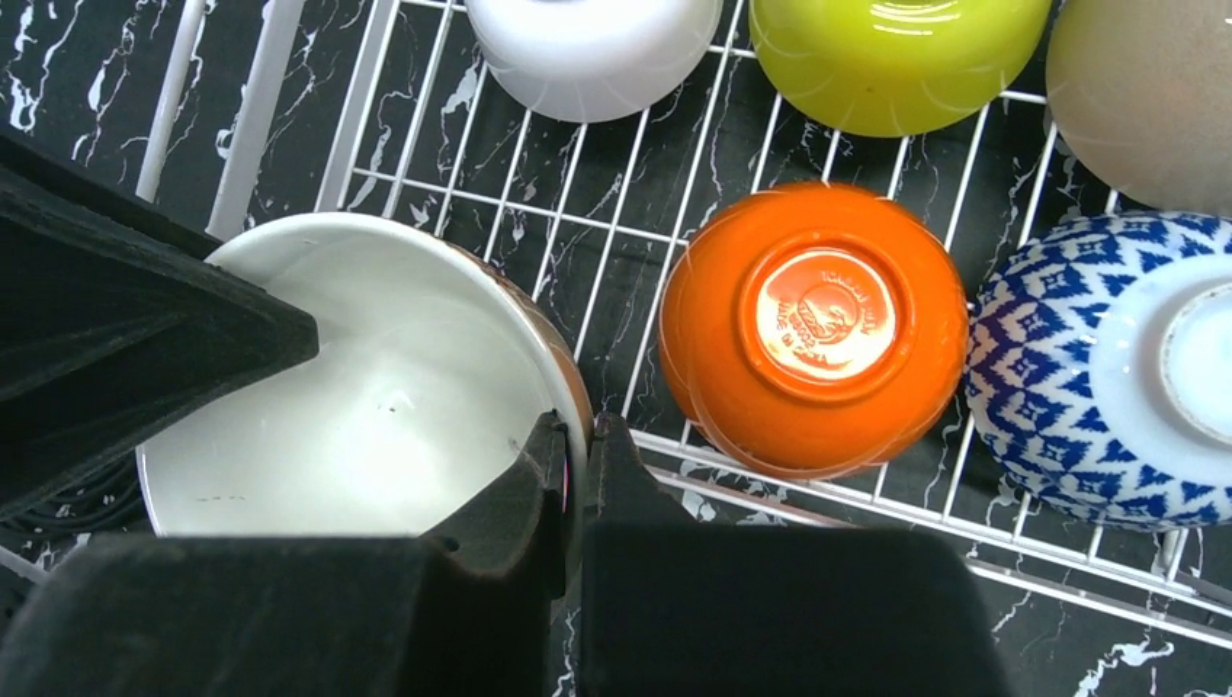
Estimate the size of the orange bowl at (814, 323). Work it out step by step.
Real span ≈ 10.5 cm
Edge pixels: (660, 330), (966, 330)
Span in the image = 966 − 660 = 306 px
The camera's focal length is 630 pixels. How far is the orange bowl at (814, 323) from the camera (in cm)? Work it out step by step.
Depth = focal length × real span ÷ span in the image = 630 × 10.5 ÷ 306 = 21.6 cm
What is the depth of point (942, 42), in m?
0.208
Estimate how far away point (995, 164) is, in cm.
28.4
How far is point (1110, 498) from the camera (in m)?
0.203
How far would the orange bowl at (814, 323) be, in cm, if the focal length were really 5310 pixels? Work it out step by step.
Depth = focal length × real span ÷ span in the image = 5310 × 10.5 ÷ 306 = 182.2 cm
